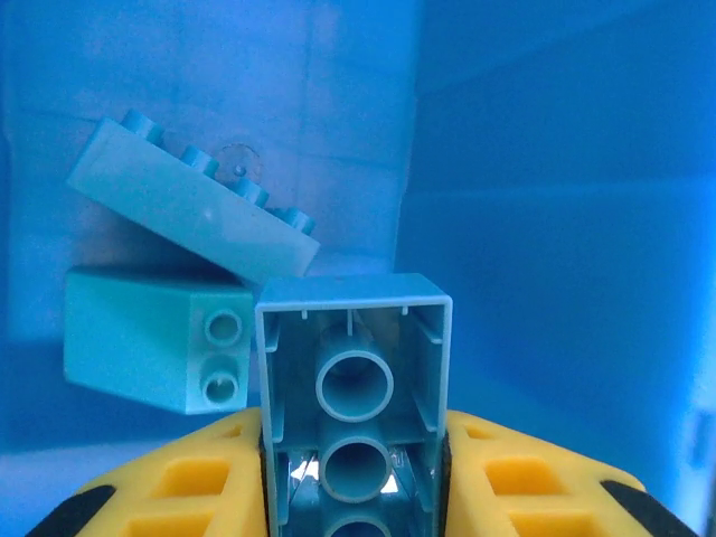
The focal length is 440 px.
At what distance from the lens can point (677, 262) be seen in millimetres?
80

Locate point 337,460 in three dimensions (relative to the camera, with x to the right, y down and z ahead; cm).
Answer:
(-0.3, 3.6, 8.4)

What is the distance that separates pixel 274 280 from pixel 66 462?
0.361ft

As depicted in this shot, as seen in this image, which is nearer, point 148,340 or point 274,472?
point 274,472

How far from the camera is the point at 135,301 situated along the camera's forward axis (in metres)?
0.112

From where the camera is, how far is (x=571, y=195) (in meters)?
0.102

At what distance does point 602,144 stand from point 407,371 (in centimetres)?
6.5

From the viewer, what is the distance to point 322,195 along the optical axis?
0.157 meters

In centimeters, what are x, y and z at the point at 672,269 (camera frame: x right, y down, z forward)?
(5.9, 0.0, 8.0)

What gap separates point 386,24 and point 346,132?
4.2cm

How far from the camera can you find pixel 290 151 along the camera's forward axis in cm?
15.0

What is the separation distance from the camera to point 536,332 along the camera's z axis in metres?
0.109

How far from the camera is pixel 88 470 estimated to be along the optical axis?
0.464ft

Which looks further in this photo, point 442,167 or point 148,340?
point 442,167

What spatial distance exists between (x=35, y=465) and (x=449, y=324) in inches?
5.51

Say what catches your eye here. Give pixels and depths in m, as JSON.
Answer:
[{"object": "light blue lego", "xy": [356, 369], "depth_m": 0.084}]

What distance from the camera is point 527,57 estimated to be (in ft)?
0.383

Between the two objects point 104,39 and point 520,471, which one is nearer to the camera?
point 520,471
